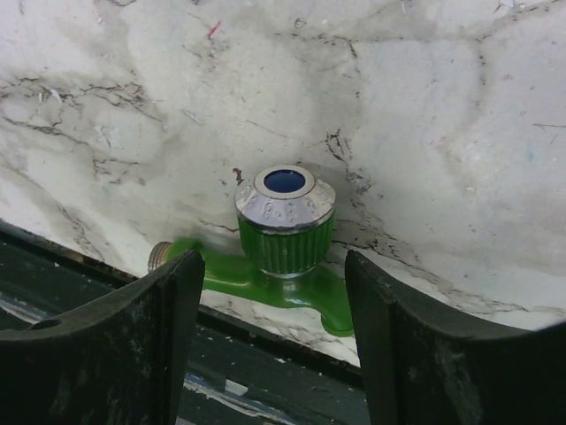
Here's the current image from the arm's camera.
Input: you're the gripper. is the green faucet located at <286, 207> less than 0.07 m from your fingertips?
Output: Yep.
